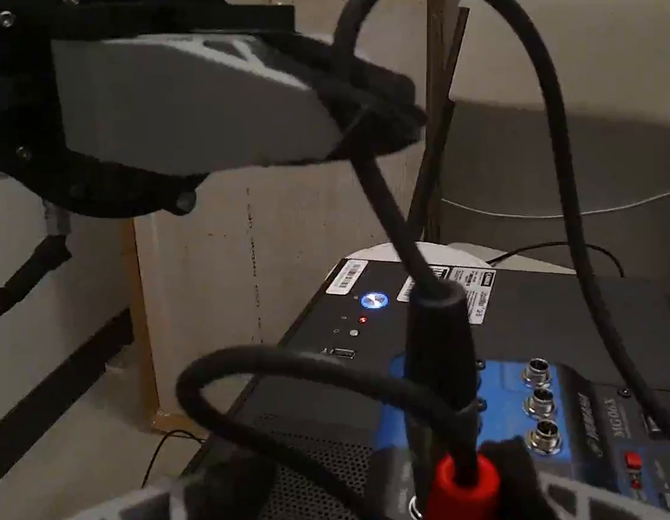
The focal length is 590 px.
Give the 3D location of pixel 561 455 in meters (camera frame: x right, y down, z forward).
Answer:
(0.074, 0.063, 0.181)

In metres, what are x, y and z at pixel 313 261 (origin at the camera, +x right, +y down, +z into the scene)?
(-0.042, -0.002, 1.110)

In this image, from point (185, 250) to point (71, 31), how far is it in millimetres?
1097

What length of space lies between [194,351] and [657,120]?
3.136 ft

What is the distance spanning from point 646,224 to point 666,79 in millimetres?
450

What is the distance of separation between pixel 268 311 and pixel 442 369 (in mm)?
1075

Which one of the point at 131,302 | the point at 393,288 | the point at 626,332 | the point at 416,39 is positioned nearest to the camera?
the point at 626,332

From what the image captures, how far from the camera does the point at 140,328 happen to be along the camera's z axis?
1257 millimetres

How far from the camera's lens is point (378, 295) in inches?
15.29

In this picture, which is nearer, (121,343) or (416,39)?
(416,39)

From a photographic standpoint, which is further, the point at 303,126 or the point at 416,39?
the point at 416,39

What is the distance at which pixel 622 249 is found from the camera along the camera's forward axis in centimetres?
112.7

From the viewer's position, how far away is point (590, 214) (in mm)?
1122

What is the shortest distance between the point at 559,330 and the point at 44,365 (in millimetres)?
1286

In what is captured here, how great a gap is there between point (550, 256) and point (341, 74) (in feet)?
3.675

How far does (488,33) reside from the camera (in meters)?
0.863

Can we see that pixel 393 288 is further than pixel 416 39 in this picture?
No

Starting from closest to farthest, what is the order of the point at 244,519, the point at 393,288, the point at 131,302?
the point at 244,519 < the point at 393,288 < the point at 131,302

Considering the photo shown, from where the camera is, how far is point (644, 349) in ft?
0.996

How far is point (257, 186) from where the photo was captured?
1114 millimetres

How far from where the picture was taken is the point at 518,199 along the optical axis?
1.144 m

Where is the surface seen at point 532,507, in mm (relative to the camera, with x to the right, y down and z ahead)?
(31, 39, 88)

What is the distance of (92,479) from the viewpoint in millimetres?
1158
